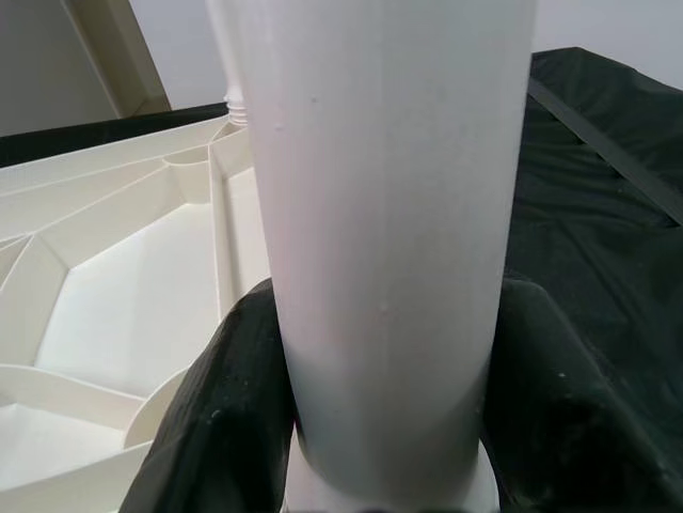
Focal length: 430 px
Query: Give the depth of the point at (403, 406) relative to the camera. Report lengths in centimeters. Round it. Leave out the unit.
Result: 6
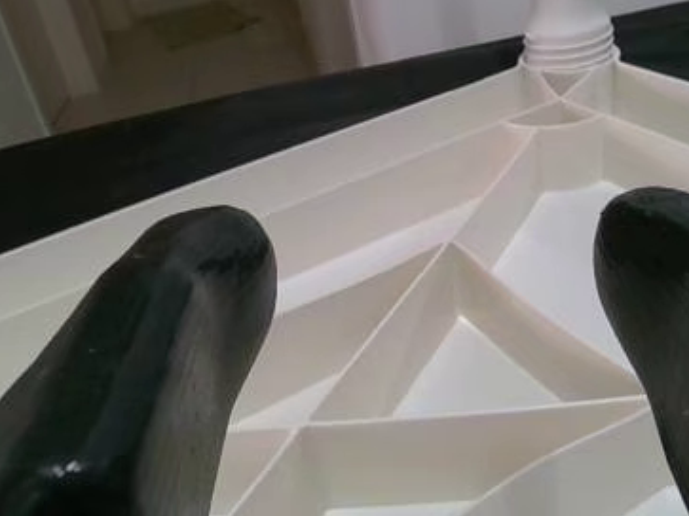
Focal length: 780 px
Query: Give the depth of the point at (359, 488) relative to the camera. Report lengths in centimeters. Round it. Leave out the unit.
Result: 23
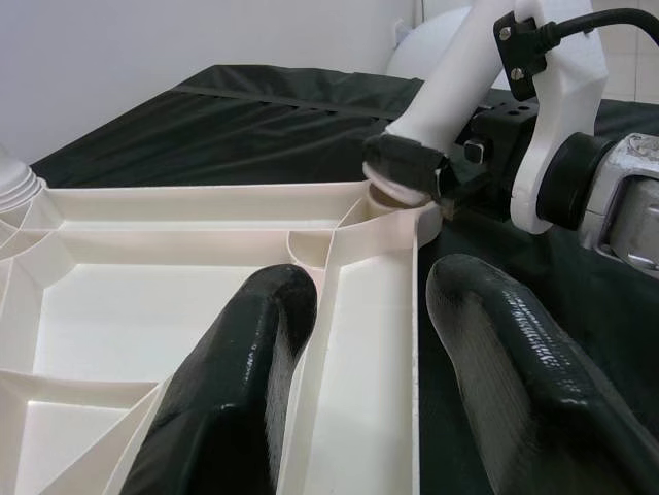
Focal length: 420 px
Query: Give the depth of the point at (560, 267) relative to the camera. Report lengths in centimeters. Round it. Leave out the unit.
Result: 28
